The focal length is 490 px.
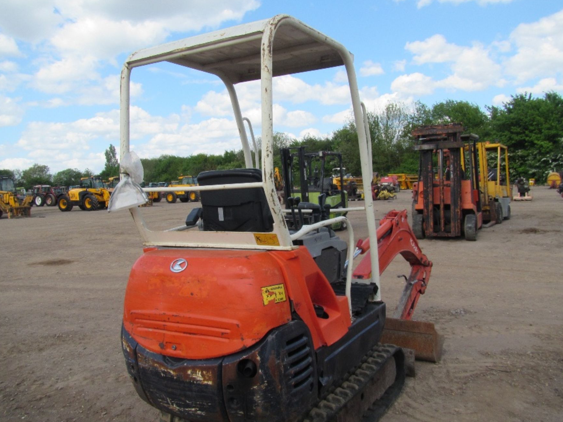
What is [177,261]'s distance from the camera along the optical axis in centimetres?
276

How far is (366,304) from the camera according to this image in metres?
3.80

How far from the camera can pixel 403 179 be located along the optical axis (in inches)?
1725

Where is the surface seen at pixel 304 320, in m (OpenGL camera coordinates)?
(0.13, -0.61, -2.76)

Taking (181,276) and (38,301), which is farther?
(38,301)

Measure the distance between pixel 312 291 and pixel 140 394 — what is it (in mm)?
1180

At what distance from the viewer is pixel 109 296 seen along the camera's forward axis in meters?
7.68

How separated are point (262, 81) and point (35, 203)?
39755mm

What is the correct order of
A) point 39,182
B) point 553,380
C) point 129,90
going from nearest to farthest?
point 129,90
point 553,380
point 39,182

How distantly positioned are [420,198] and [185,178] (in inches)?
1099

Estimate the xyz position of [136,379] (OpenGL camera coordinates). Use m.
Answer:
(-0.83, -0.97, -2.83)

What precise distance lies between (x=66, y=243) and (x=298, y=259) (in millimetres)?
13236

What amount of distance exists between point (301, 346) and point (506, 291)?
17.4ft

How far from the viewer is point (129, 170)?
2847 millimetres

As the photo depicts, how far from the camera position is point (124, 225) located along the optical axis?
62.7 ft

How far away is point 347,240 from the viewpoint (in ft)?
39.9

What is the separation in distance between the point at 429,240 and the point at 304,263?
9.76 m

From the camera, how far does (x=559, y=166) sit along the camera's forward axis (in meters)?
37.4

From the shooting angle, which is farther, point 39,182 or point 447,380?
point 39,182

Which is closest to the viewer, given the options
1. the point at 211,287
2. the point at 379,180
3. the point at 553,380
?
the point at 211,287

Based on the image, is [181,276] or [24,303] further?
[24,303]

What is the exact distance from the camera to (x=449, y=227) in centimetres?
1187

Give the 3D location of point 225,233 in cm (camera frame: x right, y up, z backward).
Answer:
(-33, -13, -288)
